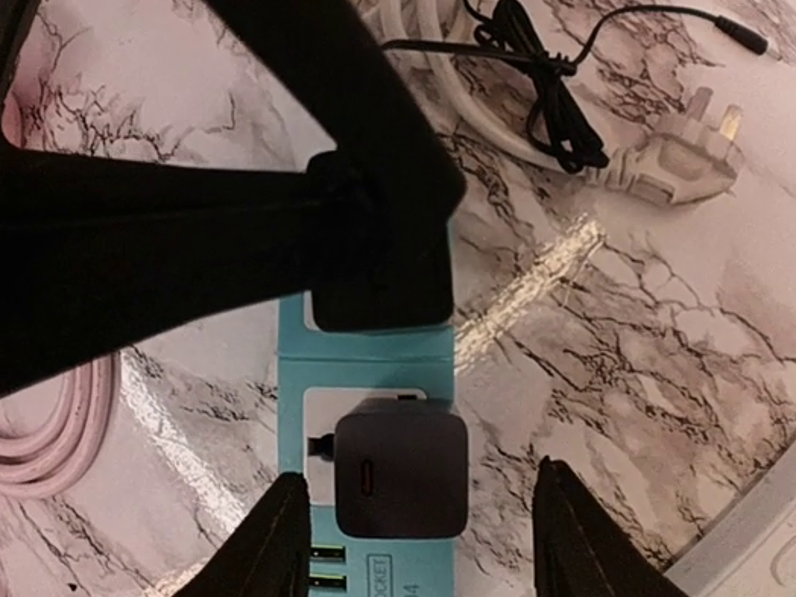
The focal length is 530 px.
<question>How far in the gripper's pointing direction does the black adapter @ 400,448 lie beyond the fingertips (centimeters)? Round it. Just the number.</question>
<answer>1</answer>
